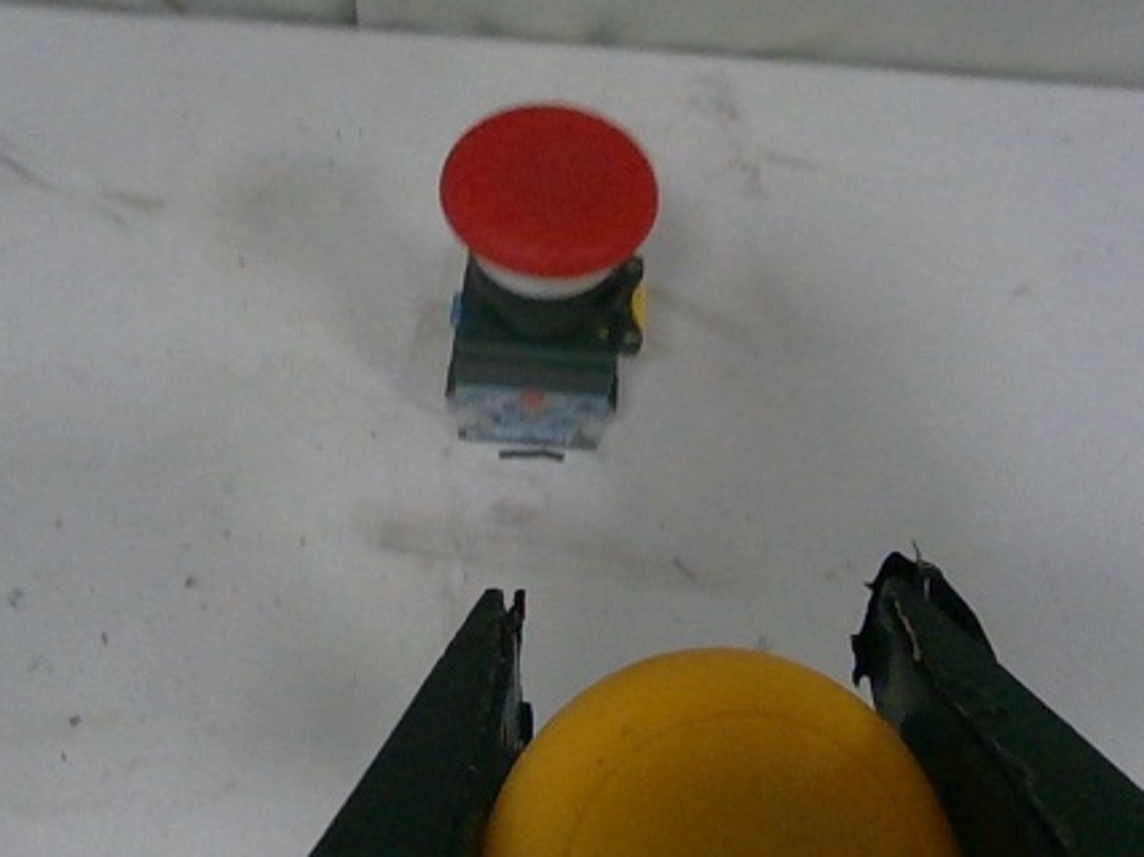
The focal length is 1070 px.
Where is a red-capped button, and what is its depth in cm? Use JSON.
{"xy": [547, 191], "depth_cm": 18.8}
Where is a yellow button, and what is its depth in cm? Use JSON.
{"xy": [713, 823], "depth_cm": 7.3}
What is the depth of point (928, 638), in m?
0.086
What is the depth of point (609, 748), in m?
0.076
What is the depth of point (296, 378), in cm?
24.8
